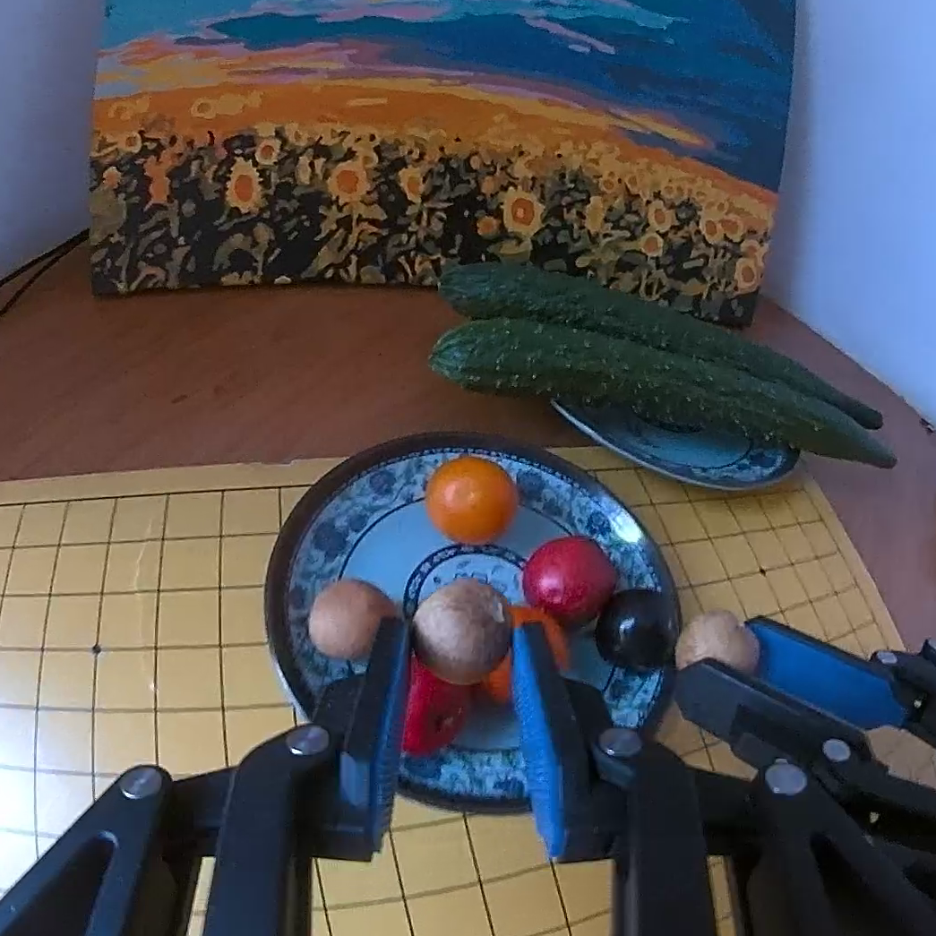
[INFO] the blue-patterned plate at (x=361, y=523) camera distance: 8.1 inches
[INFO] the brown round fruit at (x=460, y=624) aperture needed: 0.9 inches
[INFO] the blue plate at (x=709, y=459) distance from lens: 10.4 inches
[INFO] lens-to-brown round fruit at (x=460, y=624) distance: 4.5 inches
